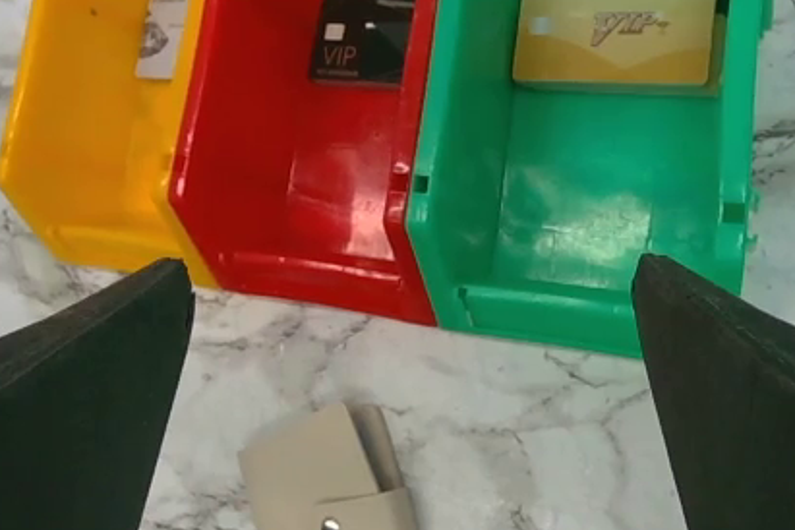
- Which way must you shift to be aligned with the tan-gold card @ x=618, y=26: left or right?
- right
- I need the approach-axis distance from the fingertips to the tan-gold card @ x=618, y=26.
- 184 millimetres
